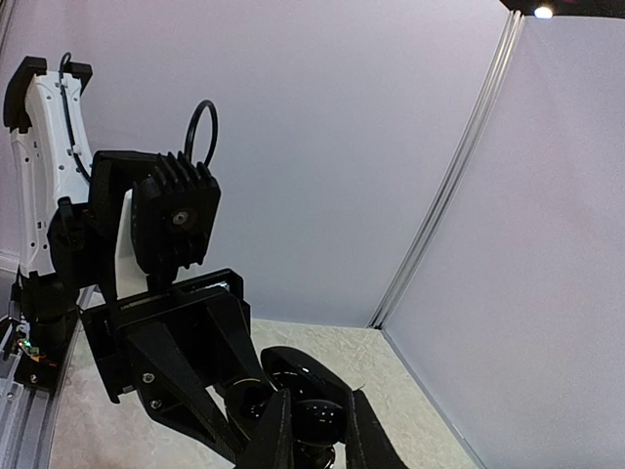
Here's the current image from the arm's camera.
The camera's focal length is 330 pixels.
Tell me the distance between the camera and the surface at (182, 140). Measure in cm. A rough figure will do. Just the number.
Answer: 56
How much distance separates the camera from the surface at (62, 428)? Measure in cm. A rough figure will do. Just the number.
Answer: 30
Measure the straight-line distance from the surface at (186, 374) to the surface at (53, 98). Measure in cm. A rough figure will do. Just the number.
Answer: 33
